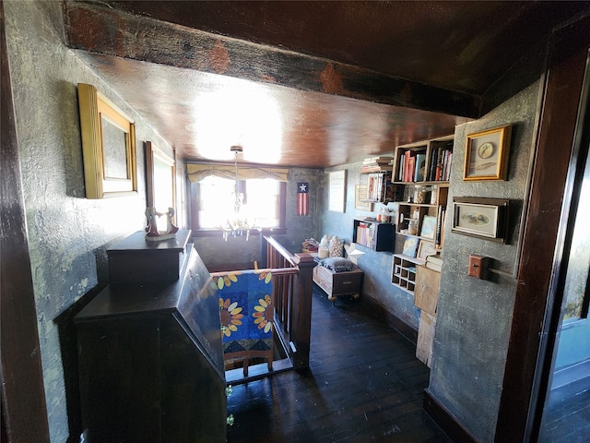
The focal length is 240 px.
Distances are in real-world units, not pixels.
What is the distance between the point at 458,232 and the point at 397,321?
1.80m

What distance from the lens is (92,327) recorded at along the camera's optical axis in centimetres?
80

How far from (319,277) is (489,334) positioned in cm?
264

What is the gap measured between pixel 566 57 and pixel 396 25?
750 mm

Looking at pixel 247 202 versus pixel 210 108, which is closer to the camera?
pixel 210 108

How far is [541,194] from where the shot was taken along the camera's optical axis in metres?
1.10

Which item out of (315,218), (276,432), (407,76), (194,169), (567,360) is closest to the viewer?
(407,76)

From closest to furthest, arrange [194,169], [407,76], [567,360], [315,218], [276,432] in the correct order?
[407,76] < [276,432] < [567,360] < [194,169] < [315,218]

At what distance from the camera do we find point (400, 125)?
165cm

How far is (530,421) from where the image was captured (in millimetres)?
1197

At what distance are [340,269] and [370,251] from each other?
49 cm

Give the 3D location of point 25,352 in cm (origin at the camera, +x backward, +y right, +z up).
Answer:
(-59, -66, -32)

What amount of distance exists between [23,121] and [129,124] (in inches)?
28.5

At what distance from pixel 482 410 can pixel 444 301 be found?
0.61 meters

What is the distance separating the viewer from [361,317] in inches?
126

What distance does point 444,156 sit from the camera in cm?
208

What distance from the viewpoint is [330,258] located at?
3770 mm

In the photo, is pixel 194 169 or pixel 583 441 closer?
pixel 583 441

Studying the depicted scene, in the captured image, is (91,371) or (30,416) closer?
(30,416)

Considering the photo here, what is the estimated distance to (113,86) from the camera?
3.51 ft

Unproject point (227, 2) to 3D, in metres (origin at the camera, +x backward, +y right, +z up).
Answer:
(-0.79, -0.22, 0.71)

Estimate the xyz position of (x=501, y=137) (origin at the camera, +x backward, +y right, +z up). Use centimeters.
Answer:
(-127, 107, 44)

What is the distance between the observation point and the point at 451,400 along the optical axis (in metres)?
1.62
